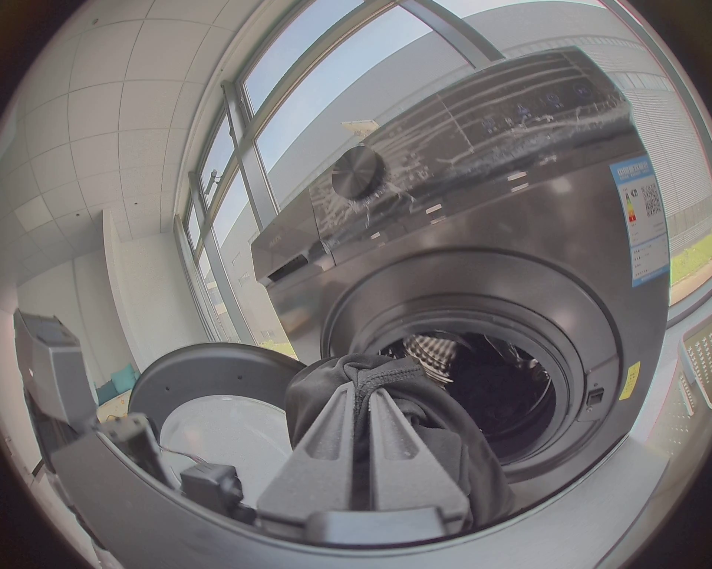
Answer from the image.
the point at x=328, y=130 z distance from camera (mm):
900
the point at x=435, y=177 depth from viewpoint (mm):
147
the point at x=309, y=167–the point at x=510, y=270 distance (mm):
1213
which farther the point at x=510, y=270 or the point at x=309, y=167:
point at x=309, y=167
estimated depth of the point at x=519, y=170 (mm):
111
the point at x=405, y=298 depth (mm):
217
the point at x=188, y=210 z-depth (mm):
2570
